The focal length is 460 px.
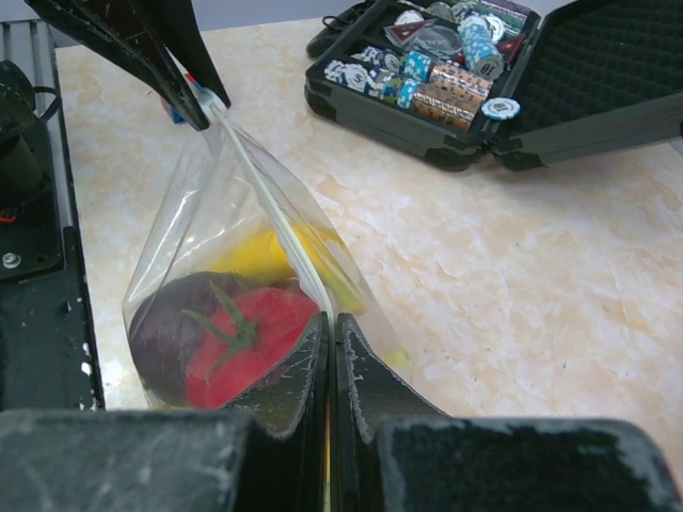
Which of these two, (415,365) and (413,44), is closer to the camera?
(415,365)

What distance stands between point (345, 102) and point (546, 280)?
0.28 metres

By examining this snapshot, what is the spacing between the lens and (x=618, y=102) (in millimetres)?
435

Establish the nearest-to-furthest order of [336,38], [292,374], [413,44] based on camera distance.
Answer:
[292,374] → [413,44] → [336,38]

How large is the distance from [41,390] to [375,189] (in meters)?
0.34

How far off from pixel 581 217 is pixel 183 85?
0.46 meters

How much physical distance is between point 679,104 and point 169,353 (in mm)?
414

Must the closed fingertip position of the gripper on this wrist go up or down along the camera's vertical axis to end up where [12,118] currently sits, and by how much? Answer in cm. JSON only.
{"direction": "up", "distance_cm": 12.5}

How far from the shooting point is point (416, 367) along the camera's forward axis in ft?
1.25

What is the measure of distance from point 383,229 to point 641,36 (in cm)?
35.9

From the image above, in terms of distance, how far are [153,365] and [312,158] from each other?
0.31 meters

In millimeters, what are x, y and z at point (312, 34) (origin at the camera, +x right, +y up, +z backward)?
(-42, 315, -656)

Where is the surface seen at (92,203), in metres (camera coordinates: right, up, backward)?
(-0.241, 0.051, -0.446)

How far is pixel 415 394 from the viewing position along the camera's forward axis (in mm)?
86

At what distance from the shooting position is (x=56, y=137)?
486 millimetres

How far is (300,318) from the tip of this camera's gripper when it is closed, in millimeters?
60

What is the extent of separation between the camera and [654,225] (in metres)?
0.51

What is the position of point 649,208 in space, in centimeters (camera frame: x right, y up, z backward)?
(35.5, 5.5, -52.3)

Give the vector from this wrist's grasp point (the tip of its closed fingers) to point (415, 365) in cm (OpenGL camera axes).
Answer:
(6.4, -7.0, -23.5)

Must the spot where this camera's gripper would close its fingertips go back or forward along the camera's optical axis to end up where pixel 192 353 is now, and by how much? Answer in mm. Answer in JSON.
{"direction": "forward", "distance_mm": 87}

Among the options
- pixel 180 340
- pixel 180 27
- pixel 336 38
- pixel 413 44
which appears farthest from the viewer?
pixel 336 38

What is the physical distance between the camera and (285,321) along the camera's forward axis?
0.21 meters

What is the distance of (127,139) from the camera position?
19.66 inches

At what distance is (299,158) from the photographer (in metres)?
0.51

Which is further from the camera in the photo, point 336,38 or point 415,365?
point 336,38

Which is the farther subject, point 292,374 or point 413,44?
point 413,44

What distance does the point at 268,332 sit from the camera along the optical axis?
211mm
